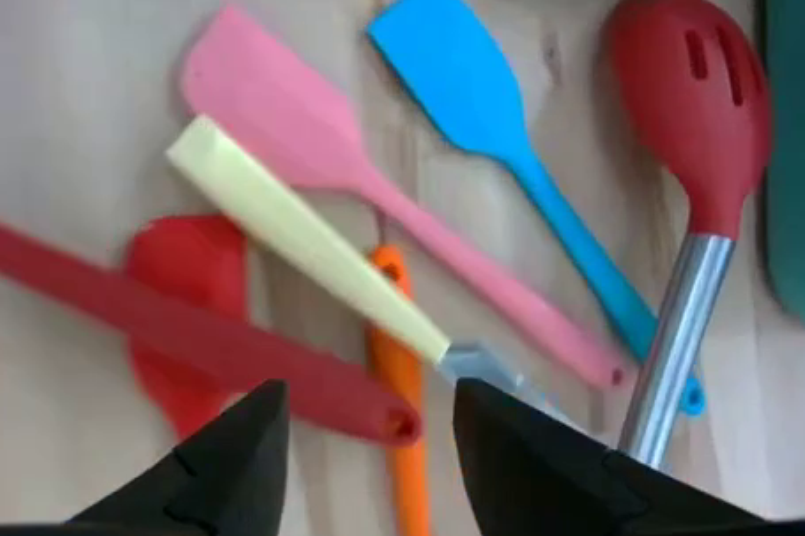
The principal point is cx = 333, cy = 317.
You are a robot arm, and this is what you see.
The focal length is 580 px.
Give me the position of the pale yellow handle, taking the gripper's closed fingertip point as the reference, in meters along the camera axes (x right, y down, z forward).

[-0.040, -0.059, 0.068]

